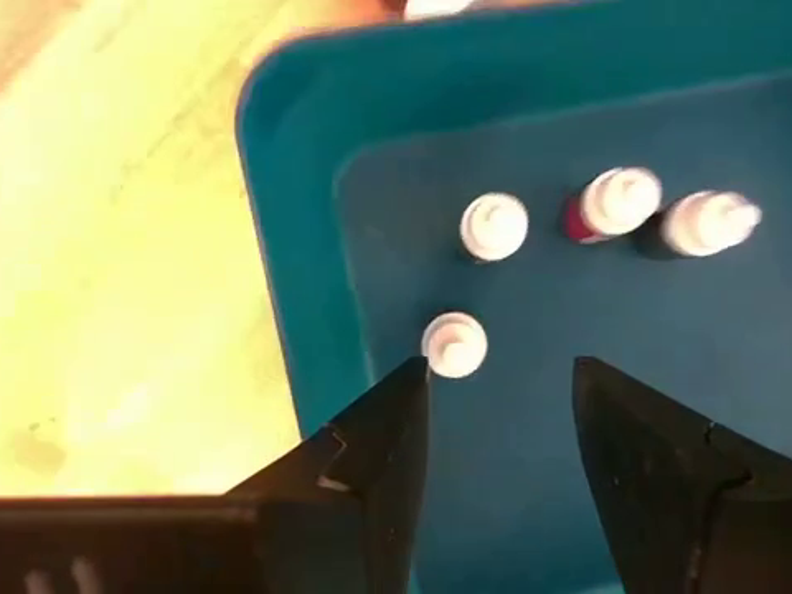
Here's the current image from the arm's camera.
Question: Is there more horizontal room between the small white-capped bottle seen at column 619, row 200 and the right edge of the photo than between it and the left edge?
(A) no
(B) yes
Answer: (A) no

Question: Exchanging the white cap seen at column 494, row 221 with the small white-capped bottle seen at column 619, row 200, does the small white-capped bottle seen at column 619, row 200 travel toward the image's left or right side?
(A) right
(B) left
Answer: (B) left

